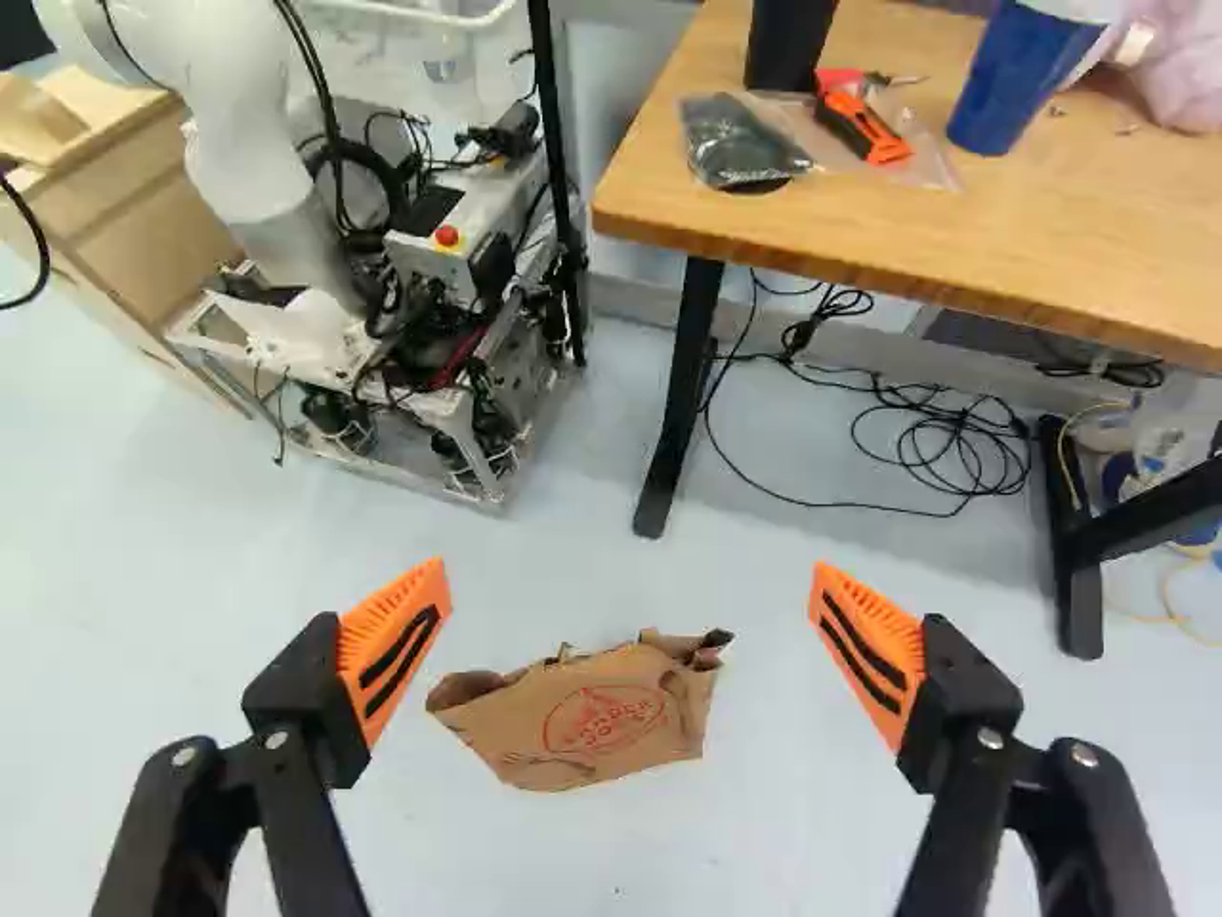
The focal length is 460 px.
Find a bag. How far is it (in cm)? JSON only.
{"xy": [554, 738], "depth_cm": 63.0}
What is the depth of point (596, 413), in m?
1.08
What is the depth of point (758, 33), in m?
0.43
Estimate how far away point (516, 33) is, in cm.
57.0
